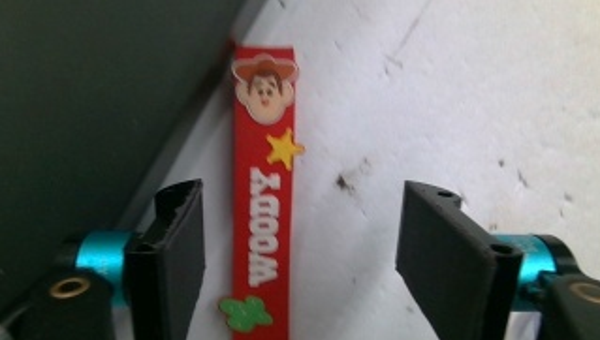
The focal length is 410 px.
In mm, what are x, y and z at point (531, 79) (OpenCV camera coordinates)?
(74, -29, 140)

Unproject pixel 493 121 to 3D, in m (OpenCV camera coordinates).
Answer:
(0.061, -0.015, 0.137)

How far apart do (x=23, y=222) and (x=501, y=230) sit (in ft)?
0.472

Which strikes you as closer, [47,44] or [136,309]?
[136,309]

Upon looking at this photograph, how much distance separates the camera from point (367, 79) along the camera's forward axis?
130 mm

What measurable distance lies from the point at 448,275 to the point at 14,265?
112 millimetres

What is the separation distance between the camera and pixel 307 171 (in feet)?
0.408

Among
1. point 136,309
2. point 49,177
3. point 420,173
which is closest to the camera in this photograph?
point 136,309

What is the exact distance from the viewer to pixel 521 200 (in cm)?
13.6

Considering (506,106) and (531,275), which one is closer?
(531,275)

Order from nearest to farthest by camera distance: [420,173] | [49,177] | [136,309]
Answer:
[136,309], [49,177], [420,173]

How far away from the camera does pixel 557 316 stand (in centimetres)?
6.6

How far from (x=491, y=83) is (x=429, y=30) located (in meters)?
0.026

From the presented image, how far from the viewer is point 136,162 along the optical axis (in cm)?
11.4

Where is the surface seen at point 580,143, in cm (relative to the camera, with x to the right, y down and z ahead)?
(9.1, -0.8, 14.2)

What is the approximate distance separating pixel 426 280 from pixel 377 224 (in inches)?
1.52

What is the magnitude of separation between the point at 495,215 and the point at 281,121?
3.01 inches

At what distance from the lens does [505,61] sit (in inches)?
5.47

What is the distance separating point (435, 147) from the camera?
13.2 cm

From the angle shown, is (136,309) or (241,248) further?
(241,248)

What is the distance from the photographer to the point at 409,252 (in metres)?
0.097

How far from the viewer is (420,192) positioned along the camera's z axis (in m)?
0.094

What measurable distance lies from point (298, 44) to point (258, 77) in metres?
0.026
